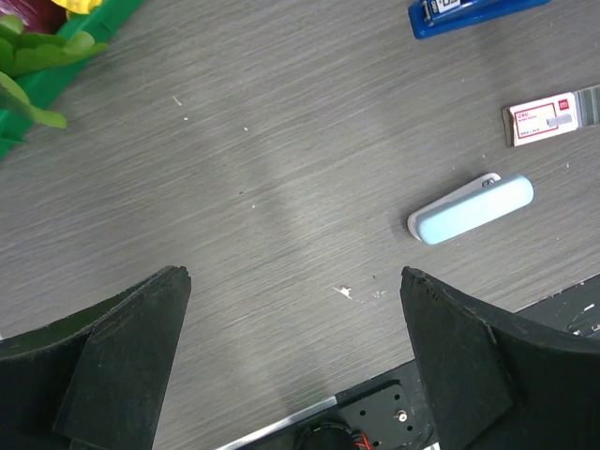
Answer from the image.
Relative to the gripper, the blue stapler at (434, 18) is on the right.
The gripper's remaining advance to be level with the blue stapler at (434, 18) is 26 cm.
